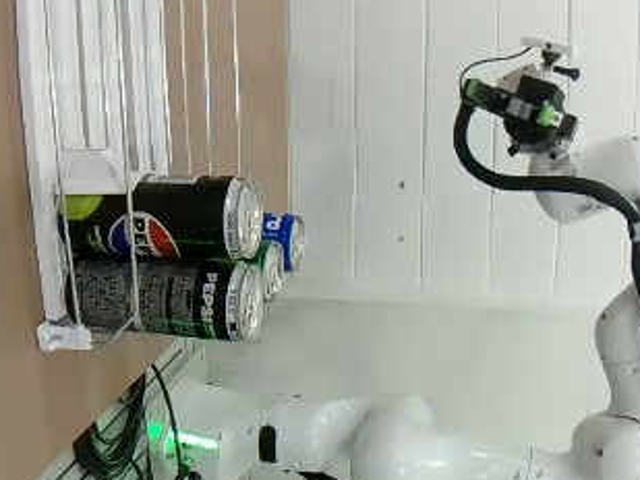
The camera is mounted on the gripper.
* **farther target (the point at (104,363), the point at (40,214)):** point at (104,363)
* **farther target (the point at (278,274), the point at (5,305)):** point at (278,274)
* **farther target (the point at (456,460), the point at (191,170)):** point at (456,460)
* **the point at (210,3) distance from viewpoint (m):** 0.792
* **the point at (104,363) ↔ the point at (456,460) distance (m):** 0.548
* **Euclidean the point at (210,3)–the point at (40,214) (m):** 0.391
